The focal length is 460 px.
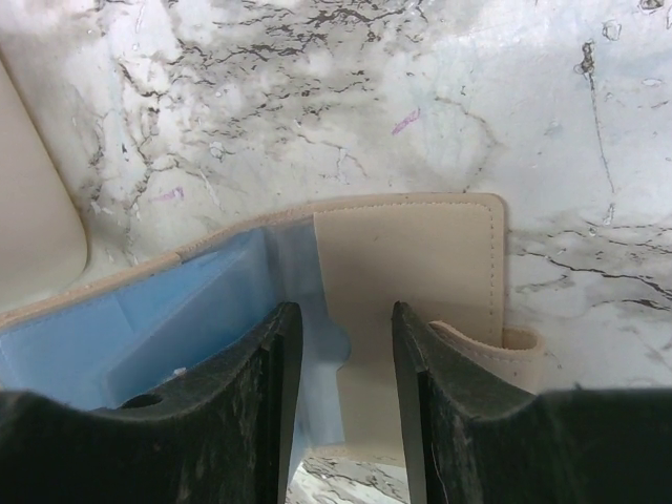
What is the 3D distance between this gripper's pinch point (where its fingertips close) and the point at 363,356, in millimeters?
26

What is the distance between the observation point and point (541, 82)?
0.11 meters

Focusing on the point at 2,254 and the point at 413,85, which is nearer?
the point at 413,85

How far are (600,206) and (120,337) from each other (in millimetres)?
126

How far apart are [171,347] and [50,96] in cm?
18.3

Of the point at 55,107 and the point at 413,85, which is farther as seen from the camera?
the point at 55,107

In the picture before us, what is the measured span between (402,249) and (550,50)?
2.69 inches

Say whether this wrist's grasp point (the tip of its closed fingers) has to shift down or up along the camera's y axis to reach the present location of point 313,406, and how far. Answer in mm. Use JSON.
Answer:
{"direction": "down", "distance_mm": 43}

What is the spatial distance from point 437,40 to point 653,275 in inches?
3.32

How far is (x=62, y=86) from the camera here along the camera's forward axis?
0.23 meters

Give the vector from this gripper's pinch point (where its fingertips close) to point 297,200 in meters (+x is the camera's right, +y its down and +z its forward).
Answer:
(-0.017, -0.039, 0.019)

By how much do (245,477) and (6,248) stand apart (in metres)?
0.20

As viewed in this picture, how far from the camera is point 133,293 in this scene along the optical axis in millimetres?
119

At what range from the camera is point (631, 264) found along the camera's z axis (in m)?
0.11

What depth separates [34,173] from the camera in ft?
0.79

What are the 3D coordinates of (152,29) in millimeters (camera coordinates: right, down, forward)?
(-72, -88, 184)

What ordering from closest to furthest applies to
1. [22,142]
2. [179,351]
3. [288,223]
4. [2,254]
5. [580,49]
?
[580,49]
[179,351]
[288,223]
[2,254]
[22,142]

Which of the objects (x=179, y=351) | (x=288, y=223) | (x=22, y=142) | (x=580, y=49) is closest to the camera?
(x=580, y=49)

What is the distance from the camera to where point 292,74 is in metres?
0.15

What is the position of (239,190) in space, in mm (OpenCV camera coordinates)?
(-38, -24, 182)

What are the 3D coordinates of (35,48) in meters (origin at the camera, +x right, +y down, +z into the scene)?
(-0.148, -0.100, 0.232)

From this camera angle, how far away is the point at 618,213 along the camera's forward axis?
0.11 meters

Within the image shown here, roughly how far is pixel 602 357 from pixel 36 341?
14.3cm

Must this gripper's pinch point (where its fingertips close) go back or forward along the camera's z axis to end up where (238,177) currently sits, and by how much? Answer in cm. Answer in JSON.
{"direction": "forward", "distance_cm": 3.2}

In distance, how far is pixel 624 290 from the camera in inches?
4.53

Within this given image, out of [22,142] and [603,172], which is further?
[22,142]

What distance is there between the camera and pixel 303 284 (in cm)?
16.9
